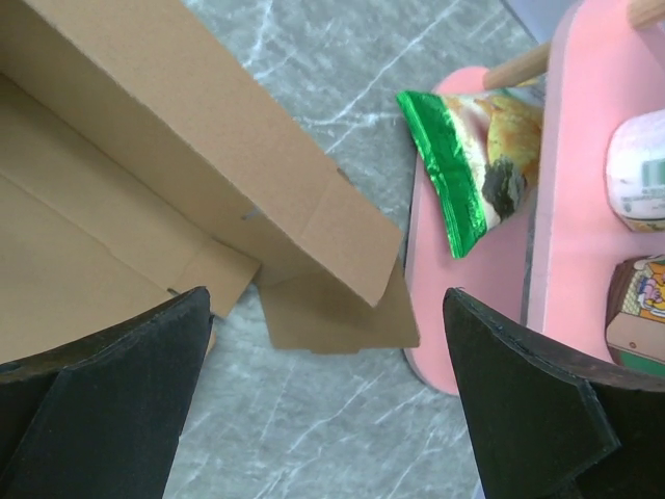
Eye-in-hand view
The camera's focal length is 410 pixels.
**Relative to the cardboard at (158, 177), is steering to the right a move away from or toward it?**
away from

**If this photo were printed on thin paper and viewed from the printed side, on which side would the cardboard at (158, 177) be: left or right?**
left

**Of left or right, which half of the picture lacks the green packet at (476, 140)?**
left

